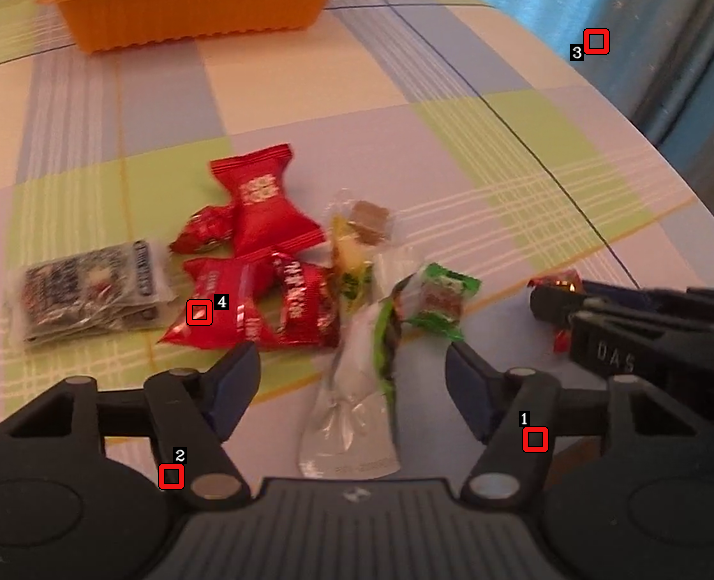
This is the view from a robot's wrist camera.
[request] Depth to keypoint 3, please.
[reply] From the lens, keypoint 3 is about 103.8 cm away.
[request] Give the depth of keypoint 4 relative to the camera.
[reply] From the viewpoint of this photo, keypoint 4 is 18.9 cm away.
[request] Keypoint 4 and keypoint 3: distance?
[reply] The 3D distance between keypoint 4 and keypoint 3 comes to 129.6 cm.
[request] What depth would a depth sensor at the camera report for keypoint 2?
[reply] Looking through the camera, keypoint 2 is about 6.5 cm away.
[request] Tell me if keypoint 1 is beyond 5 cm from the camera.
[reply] yes
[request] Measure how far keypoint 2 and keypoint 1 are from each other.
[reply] From keypoint 2 to keypoint 1 it is 5.9 cm.
